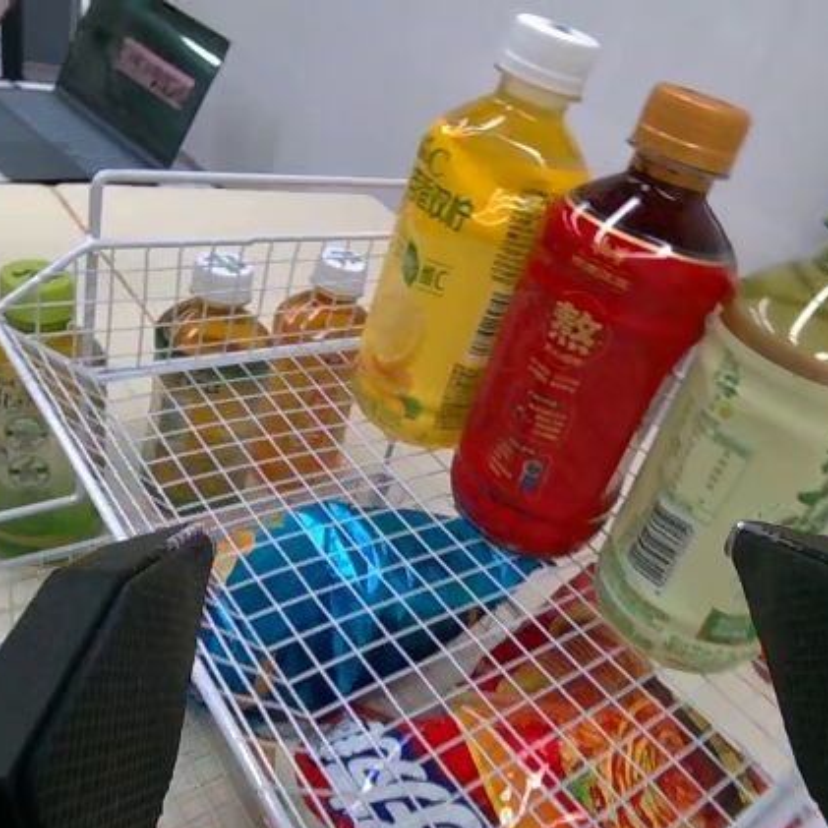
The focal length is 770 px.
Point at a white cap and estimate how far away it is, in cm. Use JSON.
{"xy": [221, 274], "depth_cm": 36.2}
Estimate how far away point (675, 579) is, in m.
0.224
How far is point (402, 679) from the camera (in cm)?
32.7
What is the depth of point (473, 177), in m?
0.243
